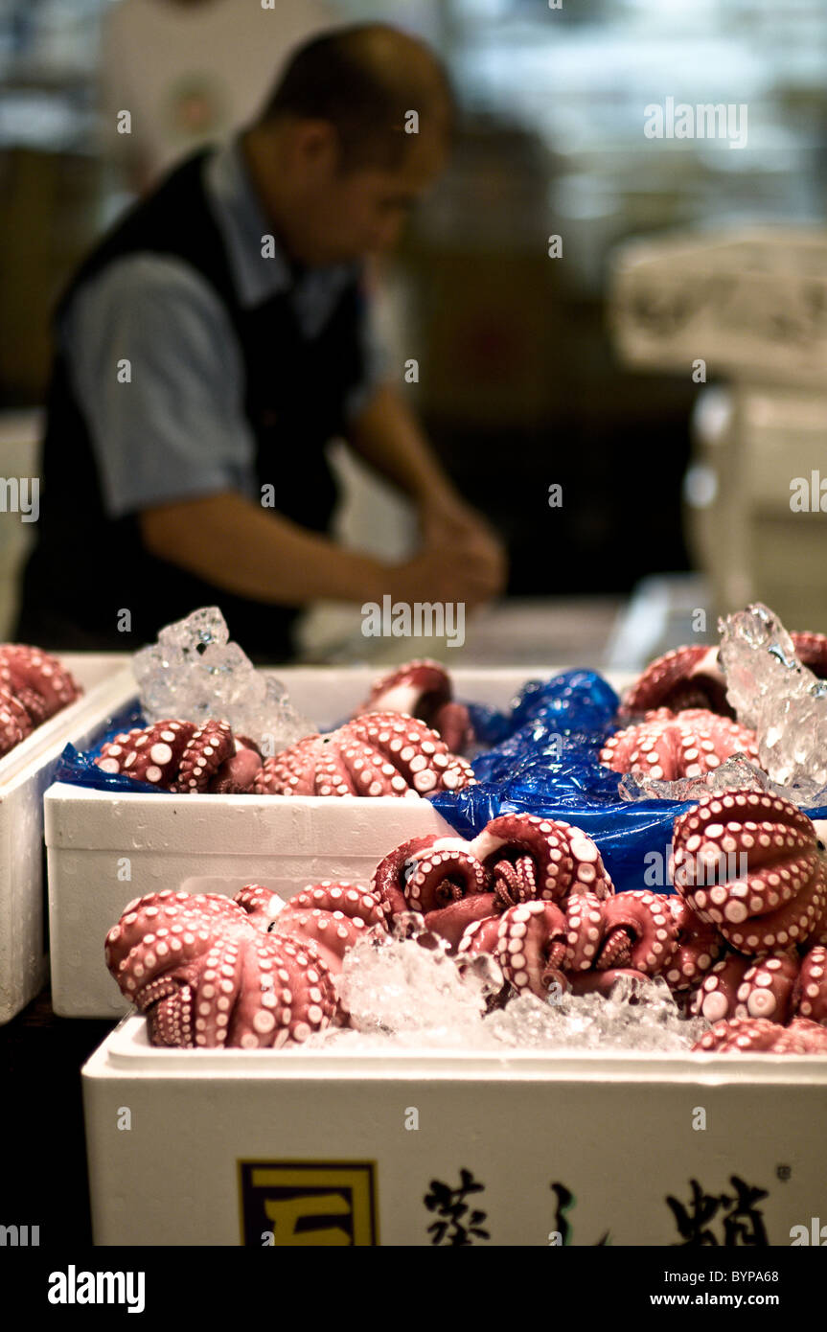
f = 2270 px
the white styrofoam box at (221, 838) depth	1.60 meters
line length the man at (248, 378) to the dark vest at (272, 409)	0.06 meters
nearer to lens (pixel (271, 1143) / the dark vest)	pixel (271, 1143)
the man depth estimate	2.46 meters
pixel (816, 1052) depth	1.41 meters
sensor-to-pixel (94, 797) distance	1.59 meters
